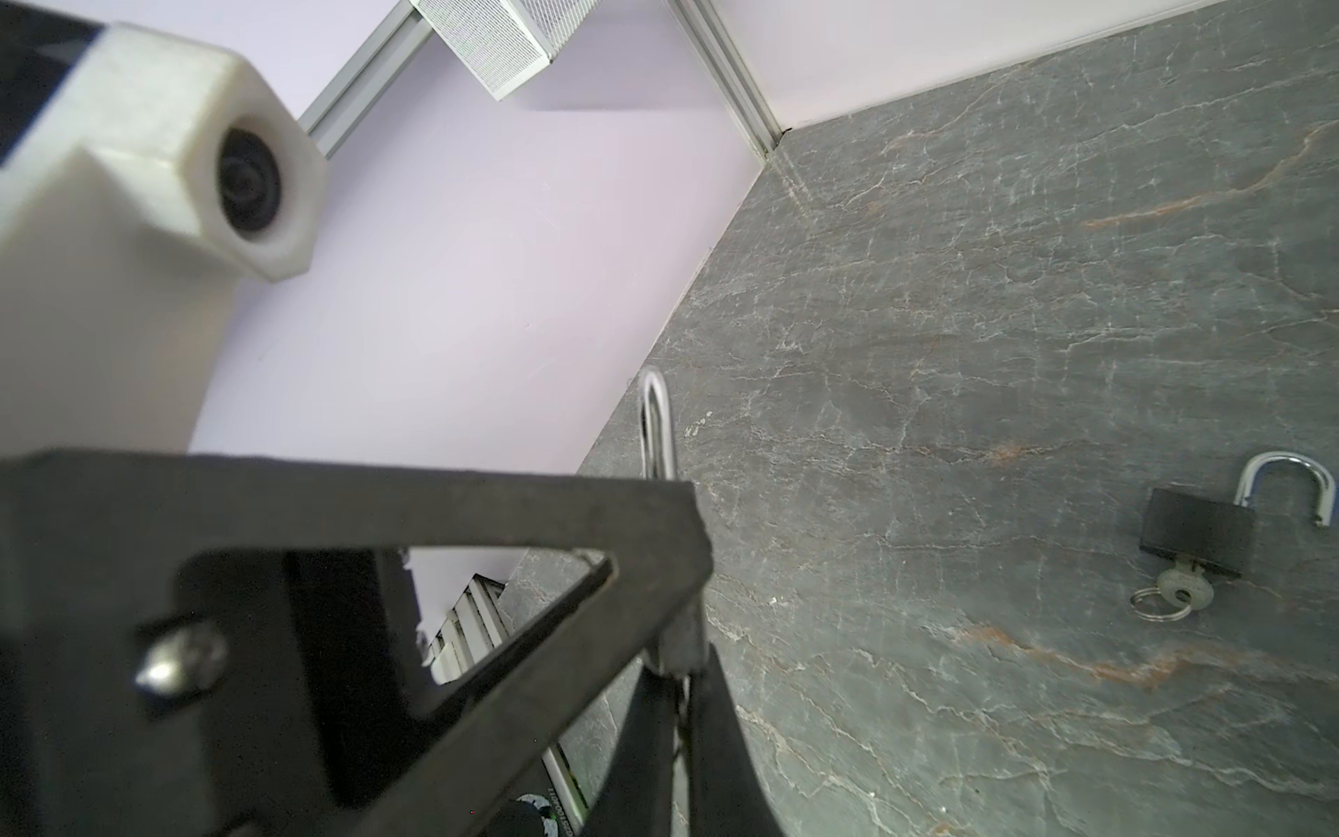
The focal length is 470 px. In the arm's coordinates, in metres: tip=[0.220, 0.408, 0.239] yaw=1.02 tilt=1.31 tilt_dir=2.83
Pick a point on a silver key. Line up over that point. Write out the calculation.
Silver key: pixel (685, 690)
Spot straight below the gripper: (672, 671)
Error right in the image ≈ 0.011 m
Error up in the image ≈ -0.006 m
Image right, in the arm's axes = (cos(yaw), sin(yaw)) = (cos(1.02), sin(1.02)) = (0.523, 0.852)
Image up, in the arm's axes = (-sin(yaw), cos(yaw)) = (-0.852, 0.523)
Move = error right * image right + error up * image up = 0.011 * (0.523, 0.852) + (-0.006) * (-0.852, 0.523) = (0.011, 0.006) m
Goal = tip + move = (0.220, 0.408) + (0.011, 0.006) = (0.231, 0.414) m
Length of the move = sqrt(0.011^2 + 0.006^2) = 0.013 m
Lined up before moving (within 0.02 m)? 0.013 < 0.02, so yes
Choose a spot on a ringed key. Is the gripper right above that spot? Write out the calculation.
Ringed key: pixel (1177, 588)
Spot straight below the gripper: (672, 671)
Error right in the image ≈ 0.107 m
Error up in the image ≈ 0.057 m
Image right, in the arm's axes = (cos(yaw), sin(yaw)) = (cos(1.02), sin(1.02)) = (0.523, 0.852)
Image up, in the arm's axes = (-sin(yaw), cos(yaw)) = (-0.852, 0.523)
Move = error right * image right + error up * image up = 0.107 * (0.523, 0.852) + 0.057 * (-0.852, 0.523) = (0.007, 0.121) m
Goal = tip + move = (0.220, 0.408) + (0.007, 0.121) = (0.227, 0.529) m
Length of the move = sqrt(0.007^2 + 0.121^2) = 0.121 m
Lined up (within 0.02 m)? 0.121 >= 0.02, so no
